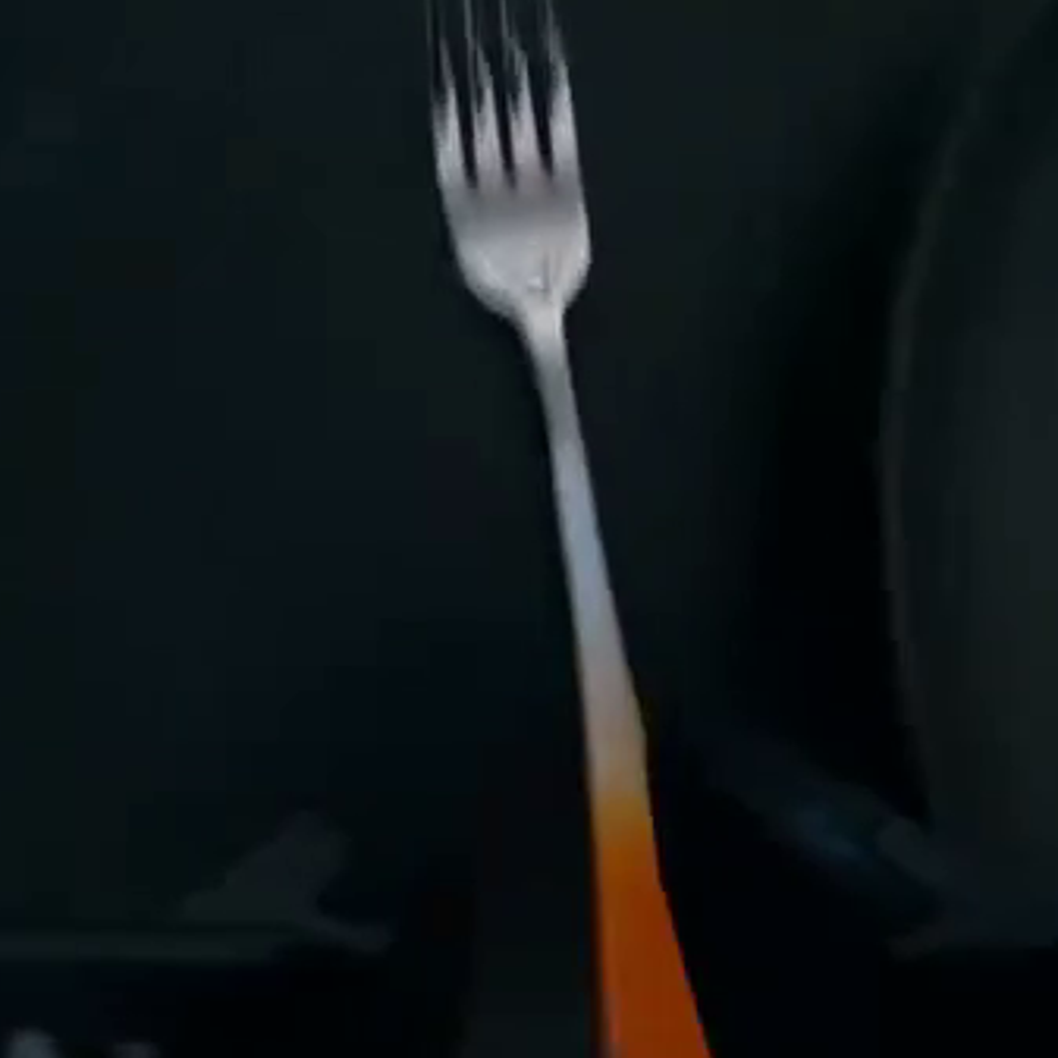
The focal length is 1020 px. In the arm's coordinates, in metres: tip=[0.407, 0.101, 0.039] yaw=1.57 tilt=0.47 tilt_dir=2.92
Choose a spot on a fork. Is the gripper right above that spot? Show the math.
Fork: at (579, 560)
Where the gripper would land: (523, 720)
Offset right in the picture ≈ 0.009 m
Offset up in the picture ≈ 0.024 m
Picture right, in the arm's axes = (cos(yaw), sin(yaw)) = (cos(1.57), sin(1.57)) = (0.001, 1.000)
Picture up, in the arm's axes = (-sin(yaw), cos(yaw)) = (-1.000, 0.001)
Move = offset right * picture right + offset up * picture up = 0.009 * (0.001, 1.000) + 0.024 * (-1.000, 0.001) = (-0.024, 0.009) m
New position = tip + move = (0.407, 0.101) + (-0.024, 0.009) = (0.383, 0.110) m
Distance to move = sqrt((-0.024)^2 + 0.009^2) = 0.026 m
Lined up (within 0.02 m)? 0.026 >= 0.02, so no
